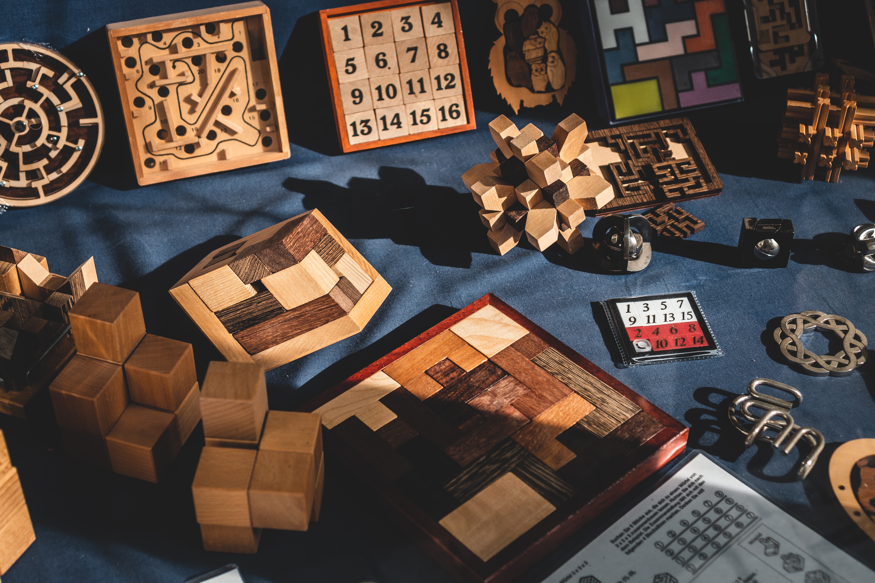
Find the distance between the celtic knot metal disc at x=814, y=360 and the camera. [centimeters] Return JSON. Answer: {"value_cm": 68.6}
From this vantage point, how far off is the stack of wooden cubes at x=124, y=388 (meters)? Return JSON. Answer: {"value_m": 0.628}
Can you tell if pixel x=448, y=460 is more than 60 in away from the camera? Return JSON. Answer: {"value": false}
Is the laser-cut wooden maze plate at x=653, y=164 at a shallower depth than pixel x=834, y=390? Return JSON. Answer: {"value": false}
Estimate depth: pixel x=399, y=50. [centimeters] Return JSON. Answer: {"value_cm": 81.1}
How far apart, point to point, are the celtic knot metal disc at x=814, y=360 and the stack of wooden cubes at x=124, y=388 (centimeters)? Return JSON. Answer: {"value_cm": 41.5}
